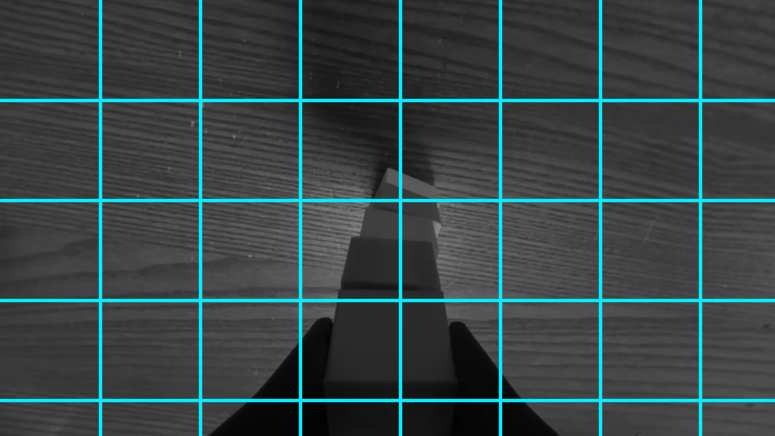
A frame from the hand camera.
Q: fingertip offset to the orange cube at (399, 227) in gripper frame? right: 0.2 in; up: 0.2 in; forward: 2.1 in
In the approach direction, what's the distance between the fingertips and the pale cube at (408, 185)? 3.8 in
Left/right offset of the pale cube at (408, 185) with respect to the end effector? right: 0.3 in
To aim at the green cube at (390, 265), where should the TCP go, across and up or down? right: 0.0 in; up: 0.4 in
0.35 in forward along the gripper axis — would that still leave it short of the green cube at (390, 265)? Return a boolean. true
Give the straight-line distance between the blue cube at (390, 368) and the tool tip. 0.8 in
